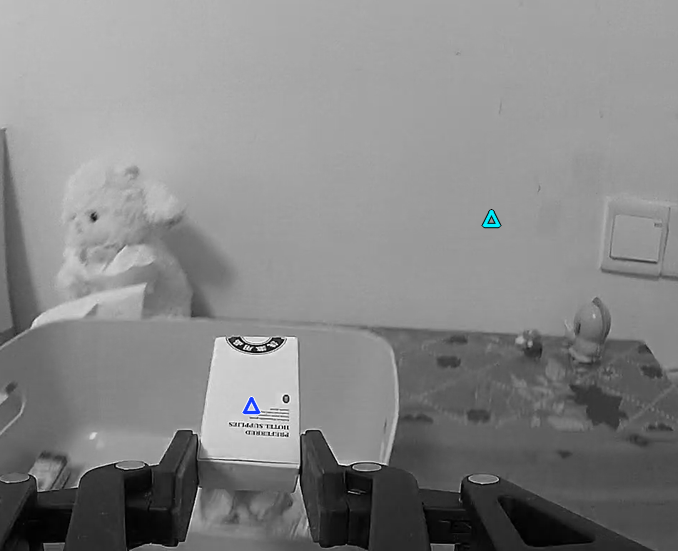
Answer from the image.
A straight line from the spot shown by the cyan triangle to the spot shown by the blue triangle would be 0.520 m long.
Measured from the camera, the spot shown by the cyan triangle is 0.610 m away.
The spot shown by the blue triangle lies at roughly 0.144 m from the camera.
